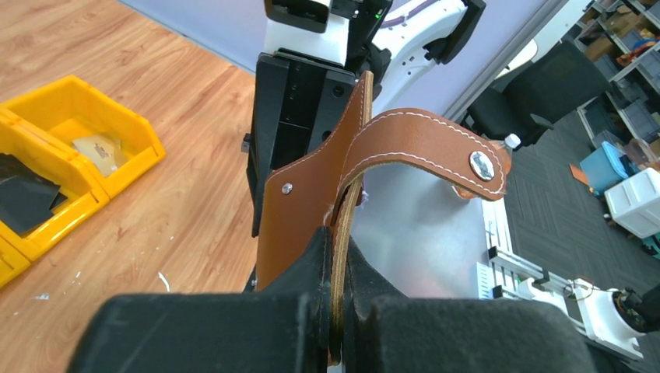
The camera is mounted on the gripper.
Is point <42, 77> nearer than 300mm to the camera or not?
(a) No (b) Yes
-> a
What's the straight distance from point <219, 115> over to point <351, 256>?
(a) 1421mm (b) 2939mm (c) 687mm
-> c
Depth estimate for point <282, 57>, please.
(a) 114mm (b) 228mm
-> b
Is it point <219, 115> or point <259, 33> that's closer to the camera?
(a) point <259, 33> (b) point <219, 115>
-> b
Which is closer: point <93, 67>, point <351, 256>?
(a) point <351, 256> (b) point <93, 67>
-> a
